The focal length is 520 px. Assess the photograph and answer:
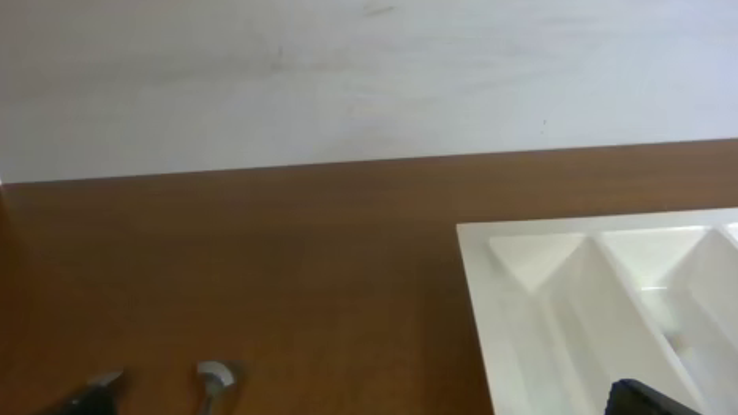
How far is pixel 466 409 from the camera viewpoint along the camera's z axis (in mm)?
294

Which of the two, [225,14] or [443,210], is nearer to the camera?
[443,210]

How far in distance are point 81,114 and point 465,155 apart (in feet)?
1.505

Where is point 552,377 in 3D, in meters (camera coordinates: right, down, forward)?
(0.113, 0.105, 0.312)

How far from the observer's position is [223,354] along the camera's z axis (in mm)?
352

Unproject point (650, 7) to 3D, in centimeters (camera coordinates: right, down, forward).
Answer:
(28.8, -20.5, 53.2)

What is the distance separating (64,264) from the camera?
475 mm

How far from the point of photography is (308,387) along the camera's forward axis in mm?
319

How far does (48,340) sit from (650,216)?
455 millimetres

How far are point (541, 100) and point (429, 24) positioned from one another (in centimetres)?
15.2

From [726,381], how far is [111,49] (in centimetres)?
63.5

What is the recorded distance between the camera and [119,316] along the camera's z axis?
1.304ft

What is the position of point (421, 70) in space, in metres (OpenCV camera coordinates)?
(0.057, -0.151, 0.573)

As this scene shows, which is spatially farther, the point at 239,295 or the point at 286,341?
the point at 239,295

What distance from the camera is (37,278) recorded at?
456mm

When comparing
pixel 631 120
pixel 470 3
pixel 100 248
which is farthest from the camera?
pixel 631 120

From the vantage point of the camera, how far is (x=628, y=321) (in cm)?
29.7

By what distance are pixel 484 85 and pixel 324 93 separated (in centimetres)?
17.9

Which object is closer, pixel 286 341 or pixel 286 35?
pixel 286 341

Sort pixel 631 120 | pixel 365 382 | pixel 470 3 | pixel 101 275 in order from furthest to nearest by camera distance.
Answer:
pixel 631 120
pixel 470 3
pixel 101 275
pixel 365 382

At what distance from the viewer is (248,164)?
63.1 cm

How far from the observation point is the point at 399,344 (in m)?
0.346

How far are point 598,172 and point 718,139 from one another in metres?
0.172
